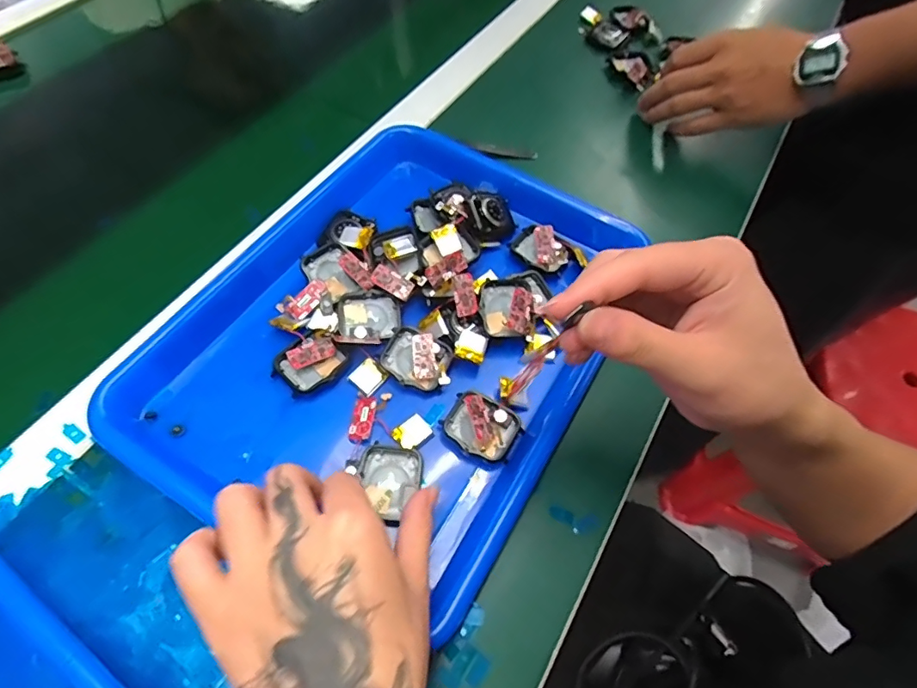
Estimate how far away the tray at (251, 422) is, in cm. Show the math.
Edges: (422, 127), (208, 523)
Actual size ≈ 31.7 cm
Size in pixels = √((422 - 208)² + (523 - 127)²) = 450 px
Focal length ≈ 510 px
Depth = focal length · actual size / size in pixels = 510 · 31.7 / 450 = 35.9 cm
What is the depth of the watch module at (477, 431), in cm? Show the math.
Edges: (450, 409), (512, 445)
Actual size ≈ 4.5 cm
Size in pixels = √((512 - 450)² + (445 - 409)²) = 72 px
Depth = focal length · actual size / size in pixels = 510 · 4.5 / 72 = 31.9 cm
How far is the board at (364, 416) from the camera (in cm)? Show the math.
Edges: (369, 396), (357, 443)
Actual size ≈ 3.1 cm
Size in pixels = √((369 - 357)² + (443 - 396)²) = 49 px
Depth = focal length · actual size / size in pixels = 510 · 3.1 / 49 = 32.3 cm
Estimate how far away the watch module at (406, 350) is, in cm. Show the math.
Edges: (388, 341), (449, 382)
Actual size ≈ 4.9 cm
Size in pixels = √((449 - 388)² + (382 - 341)²) = 73 px
Depth = focal length · actual size / size in pixels = 510 · 4.9 / 73 = 34.2 cm
